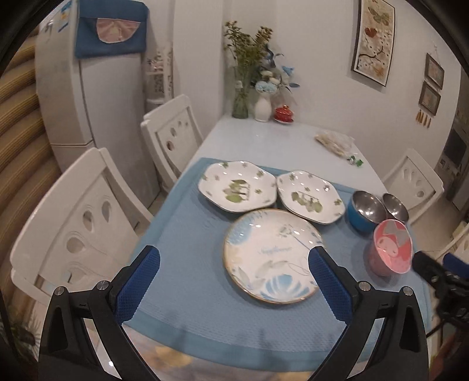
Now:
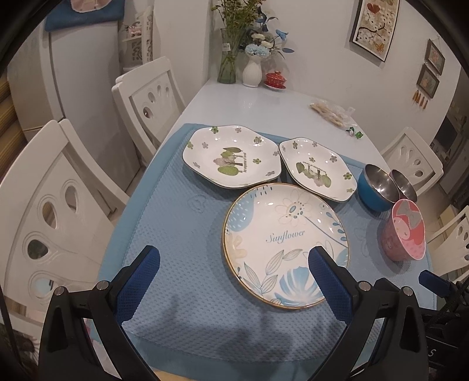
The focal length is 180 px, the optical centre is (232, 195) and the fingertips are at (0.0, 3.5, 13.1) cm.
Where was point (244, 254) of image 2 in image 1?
[240, 261]
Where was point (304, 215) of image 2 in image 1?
[292, 235]
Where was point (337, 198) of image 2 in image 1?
[323, 221]
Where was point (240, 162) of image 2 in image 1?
[244, 192]
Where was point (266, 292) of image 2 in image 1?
[254, 290]
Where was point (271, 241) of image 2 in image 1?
[262, 253]
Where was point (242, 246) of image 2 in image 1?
[238, 255]
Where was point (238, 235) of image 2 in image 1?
[237, 247]
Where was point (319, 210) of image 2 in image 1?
[306, 231]
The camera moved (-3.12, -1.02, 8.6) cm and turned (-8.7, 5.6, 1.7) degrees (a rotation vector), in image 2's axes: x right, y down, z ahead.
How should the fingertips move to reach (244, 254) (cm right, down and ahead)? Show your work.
In image 1: (240, 261)
Lens distortion: too large to triangulate
Depth ≈ 23.6 cm
Right of the camera ≈ 1.7 cm
Down from the camera ≈ 8.1 cm
Offset = (right, down, depth) − fingertips = (1.7, 8.1, 23.6) − (0.0, 3.5, 13.1) = (1.7, 4.6, 10.5) cm
Between the fingers? no
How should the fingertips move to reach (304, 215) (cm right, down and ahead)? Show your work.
In image 1: (292, 235)
Lens distortion: small
Without the rotation = (292, 235) rotated by (8.7, -5.6, -1.7) degrees = (273, 205)
Disparity in x = 273 − 304 = -31 px
Pixels from centre = 273 − 232 = 41 px
Depth = (focal length × move right − pixels from centre × move ahead) ÷ disparity = (180 × (-3.12) − 41 × 8.6) ÷ (-31) = (-561.6 − 352.6) ÷ (-31) = -914.2 ÷ (-31) = 29.5 cm
Right of the camera ≈ 12.6 cm
Down from the camera ≈ 3.5 cm
Offset = (right, down, depth) − fingertips = (12.6, 3.5, 29.5) − (0.0, 3.5, 13.1) = (12.6, 0.0, 16.4) cm
Between the fingers? no
